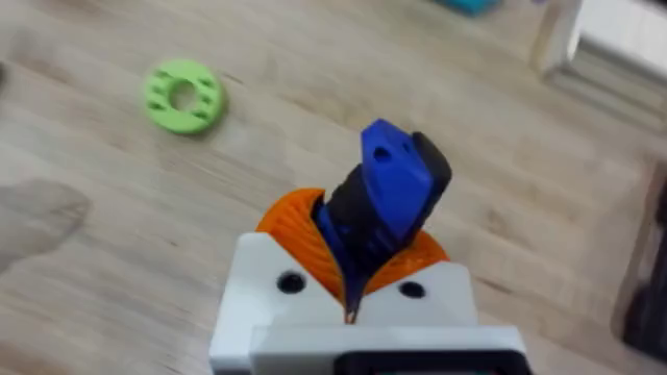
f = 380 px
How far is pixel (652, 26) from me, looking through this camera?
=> 49.4 centimeters
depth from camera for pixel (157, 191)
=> 45.9 centimeters
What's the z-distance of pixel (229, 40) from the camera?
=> 49.7 centimeters
